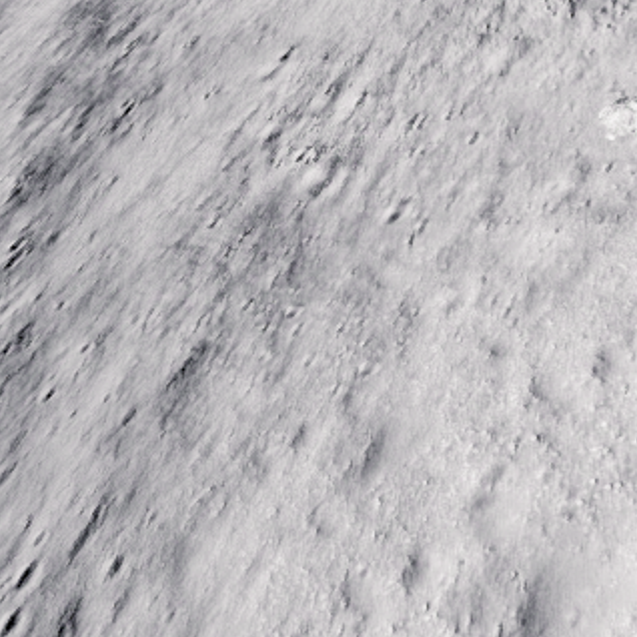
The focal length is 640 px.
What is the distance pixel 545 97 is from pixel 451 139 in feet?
8.72

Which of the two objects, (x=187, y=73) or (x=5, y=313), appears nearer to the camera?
(x=5, y=313)

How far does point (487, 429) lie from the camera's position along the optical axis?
9910mm

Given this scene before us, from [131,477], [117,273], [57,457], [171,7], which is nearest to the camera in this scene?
[131,477]

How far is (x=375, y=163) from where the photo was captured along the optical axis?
18107mm

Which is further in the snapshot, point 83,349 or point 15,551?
point 83,349

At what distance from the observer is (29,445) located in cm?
1752

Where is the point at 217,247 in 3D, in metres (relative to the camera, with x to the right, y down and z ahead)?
(-2.82, -2.14, 19.82)

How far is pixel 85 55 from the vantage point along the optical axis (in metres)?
39.6

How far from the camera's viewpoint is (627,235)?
10.9m

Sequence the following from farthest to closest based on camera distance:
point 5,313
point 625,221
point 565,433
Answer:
point 5,313
point 625,221
point 565,433

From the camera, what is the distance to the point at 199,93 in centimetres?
2805

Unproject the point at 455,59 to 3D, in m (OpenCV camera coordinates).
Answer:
(4.33, -8.07, 19.24)

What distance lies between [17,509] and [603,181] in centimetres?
1480

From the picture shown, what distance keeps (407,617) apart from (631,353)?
4998 millimetres

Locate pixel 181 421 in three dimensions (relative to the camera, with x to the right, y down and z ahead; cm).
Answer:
(-293, 230, 1527)

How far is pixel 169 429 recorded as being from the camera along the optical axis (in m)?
15.3

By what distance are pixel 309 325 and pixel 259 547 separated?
5.34 meters

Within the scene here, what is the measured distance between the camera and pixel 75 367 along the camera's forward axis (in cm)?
1911

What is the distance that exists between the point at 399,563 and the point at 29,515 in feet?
32.0

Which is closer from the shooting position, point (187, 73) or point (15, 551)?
point (15, 551)

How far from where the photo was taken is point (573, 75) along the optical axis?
50.2 ft

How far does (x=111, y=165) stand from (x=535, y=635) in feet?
81.5
